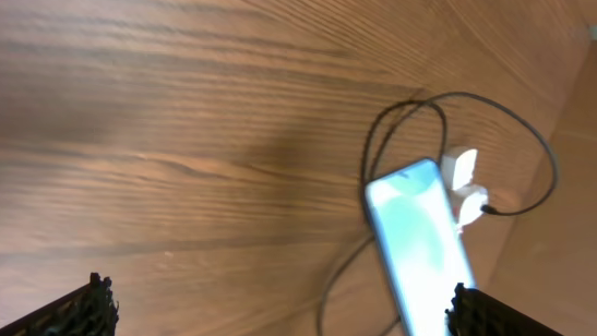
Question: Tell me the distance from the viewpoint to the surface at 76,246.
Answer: Somewhere near 23.8 cm.

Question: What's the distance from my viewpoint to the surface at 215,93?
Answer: Maybe 26.9 cm.

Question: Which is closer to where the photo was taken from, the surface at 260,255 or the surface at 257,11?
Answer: The surface at 257,11 is closer.

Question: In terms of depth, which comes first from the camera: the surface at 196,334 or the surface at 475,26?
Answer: The surface at 196,334 is nearer.

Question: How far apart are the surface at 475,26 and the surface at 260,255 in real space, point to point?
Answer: About 40.8 cm.

